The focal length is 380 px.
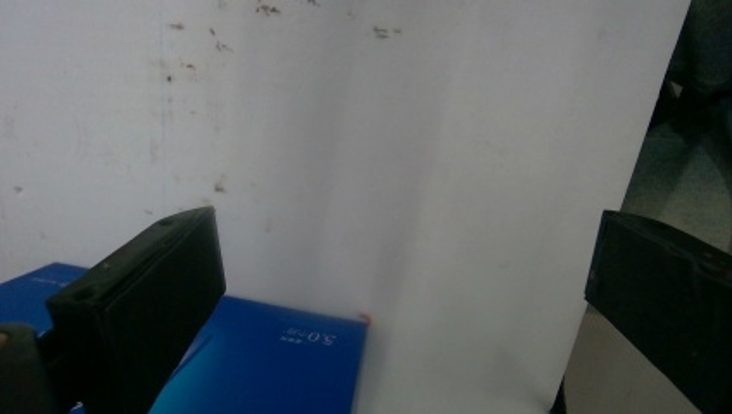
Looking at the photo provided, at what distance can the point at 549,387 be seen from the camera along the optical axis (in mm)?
266

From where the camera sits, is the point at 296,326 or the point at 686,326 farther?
the point at 296,326

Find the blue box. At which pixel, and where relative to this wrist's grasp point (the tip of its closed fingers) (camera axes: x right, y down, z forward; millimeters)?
[259, 363], offset (-70, 81, 98)

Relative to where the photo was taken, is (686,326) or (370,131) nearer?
(686,326)

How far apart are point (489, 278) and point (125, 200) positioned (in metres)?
0.26

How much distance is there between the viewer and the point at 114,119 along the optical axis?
0.25 meters

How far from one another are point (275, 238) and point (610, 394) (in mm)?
1149

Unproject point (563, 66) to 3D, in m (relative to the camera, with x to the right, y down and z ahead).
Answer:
(0.112, -0.080, 0.212)

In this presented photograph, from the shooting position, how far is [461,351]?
265 millimetres

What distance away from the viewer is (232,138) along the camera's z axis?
0.24 meters

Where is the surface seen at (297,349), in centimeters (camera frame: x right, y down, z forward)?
(-4.1, 8.6, 22.6)

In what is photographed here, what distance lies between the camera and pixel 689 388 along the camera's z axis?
0.07m

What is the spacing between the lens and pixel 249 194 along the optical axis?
0.25m

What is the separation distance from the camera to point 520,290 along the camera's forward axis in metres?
0.25

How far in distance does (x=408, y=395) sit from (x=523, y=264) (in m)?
0.13

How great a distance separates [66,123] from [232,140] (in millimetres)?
117

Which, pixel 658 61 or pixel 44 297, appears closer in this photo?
pixel 658 61

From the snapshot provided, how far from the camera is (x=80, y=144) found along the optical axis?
10.03 inches
